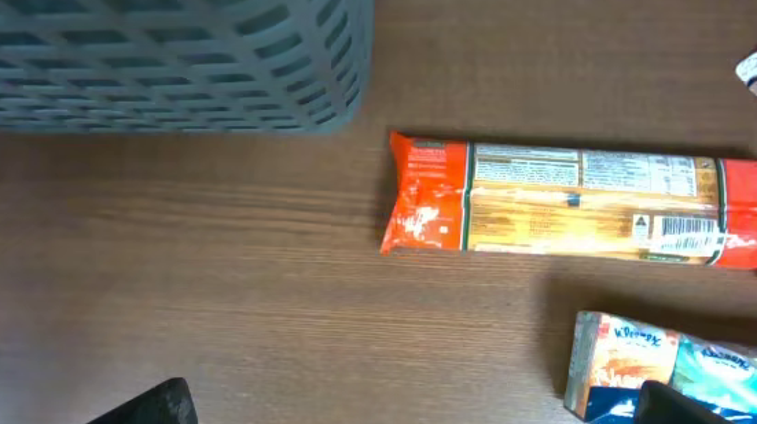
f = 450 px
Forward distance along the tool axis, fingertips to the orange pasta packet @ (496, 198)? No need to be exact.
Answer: Roughly 24 cm ahead of the tips.
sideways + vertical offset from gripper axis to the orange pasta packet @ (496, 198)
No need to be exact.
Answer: Shift 6 cm right and 4 cm down.
